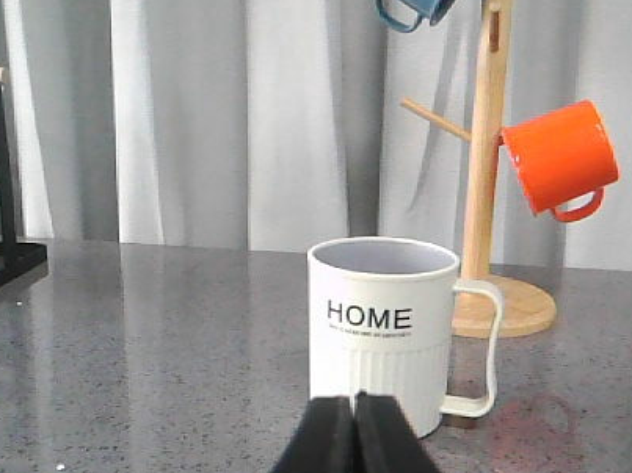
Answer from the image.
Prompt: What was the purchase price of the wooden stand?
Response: The price of the wooden stand cannot be determined from the photo.

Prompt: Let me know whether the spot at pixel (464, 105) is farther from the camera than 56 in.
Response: no

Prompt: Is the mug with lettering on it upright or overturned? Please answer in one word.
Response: Upright

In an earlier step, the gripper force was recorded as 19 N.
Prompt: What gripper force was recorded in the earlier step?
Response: The recorded gripper force was 19 N.

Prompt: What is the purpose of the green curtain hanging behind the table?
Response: The curtain behind the table is not green but pale grey or white.

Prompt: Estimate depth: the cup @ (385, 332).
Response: It's 15.3 in away.

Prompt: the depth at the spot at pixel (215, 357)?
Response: Looks like 20.6 in.

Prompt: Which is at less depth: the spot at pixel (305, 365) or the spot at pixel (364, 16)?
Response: Should be the spot at pixel (305, 365).

